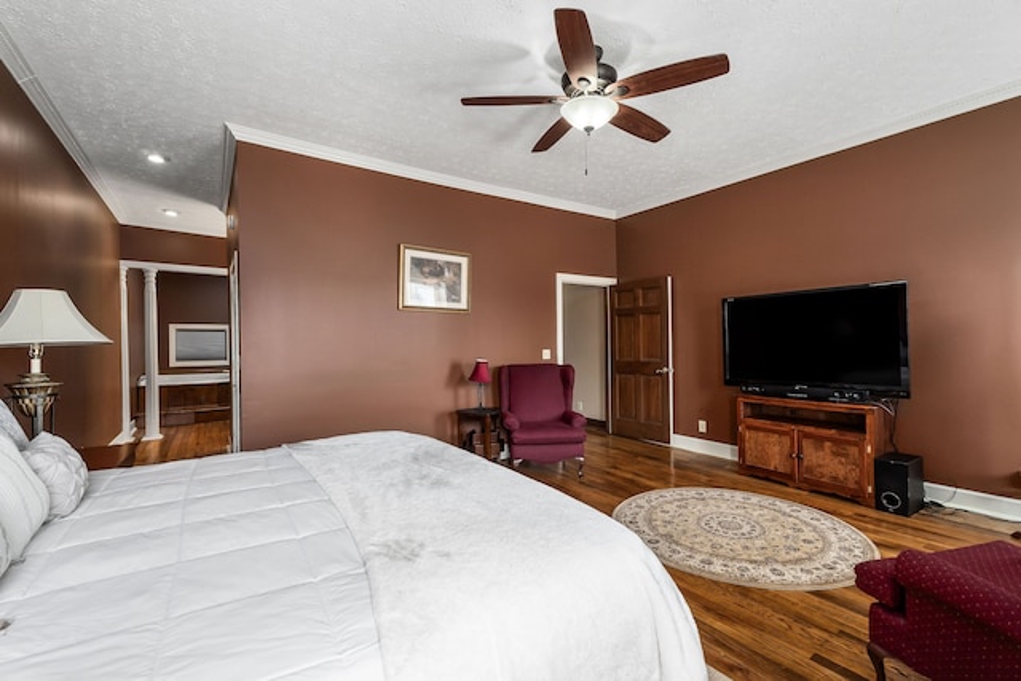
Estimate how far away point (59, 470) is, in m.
1.468
